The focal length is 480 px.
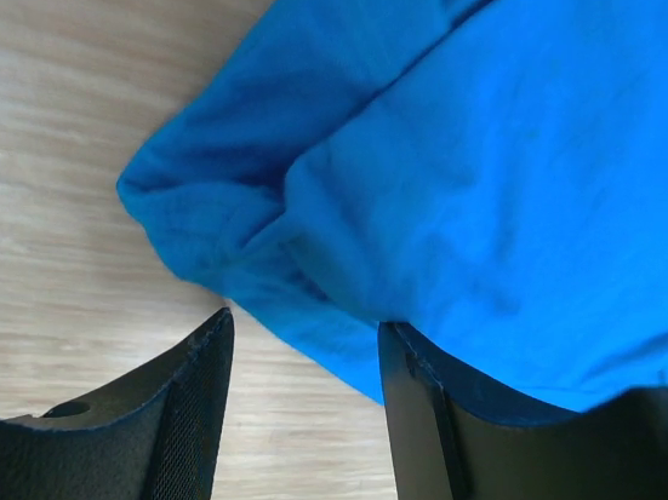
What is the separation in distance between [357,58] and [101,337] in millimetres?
110

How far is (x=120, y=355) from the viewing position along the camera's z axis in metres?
0.150

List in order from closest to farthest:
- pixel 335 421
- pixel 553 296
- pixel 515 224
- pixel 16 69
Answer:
pixel 16 69, pixel 515 224, pixel 553 296, pixel 335 421

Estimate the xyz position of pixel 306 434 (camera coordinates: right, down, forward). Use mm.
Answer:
(-12, 78, 199)

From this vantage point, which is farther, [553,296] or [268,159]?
[553,296]

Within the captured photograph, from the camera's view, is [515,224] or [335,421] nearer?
[515,224]

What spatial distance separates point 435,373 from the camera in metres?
0.095

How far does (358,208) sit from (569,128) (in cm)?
6.9

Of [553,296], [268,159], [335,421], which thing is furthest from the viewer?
[335,421]

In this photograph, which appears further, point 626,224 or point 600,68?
point 626,224

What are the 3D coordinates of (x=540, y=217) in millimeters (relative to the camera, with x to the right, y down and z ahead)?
(68, -11, 160)

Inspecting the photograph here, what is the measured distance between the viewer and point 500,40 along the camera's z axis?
0.399 feet

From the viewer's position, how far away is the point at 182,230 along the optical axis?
128 mm

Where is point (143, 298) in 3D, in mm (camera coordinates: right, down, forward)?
(-57, 15, 141)

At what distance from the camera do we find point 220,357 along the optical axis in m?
0.125

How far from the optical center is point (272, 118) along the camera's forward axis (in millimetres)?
118

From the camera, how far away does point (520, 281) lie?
0.564ft

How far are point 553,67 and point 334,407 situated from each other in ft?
0.472

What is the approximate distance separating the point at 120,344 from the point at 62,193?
0.175 ft

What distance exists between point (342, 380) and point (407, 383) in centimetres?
8.5

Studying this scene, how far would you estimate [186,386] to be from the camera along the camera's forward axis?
0.091m

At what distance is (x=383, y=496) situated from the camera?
248 millimetres

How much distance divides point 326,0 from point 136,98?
0.049 meters
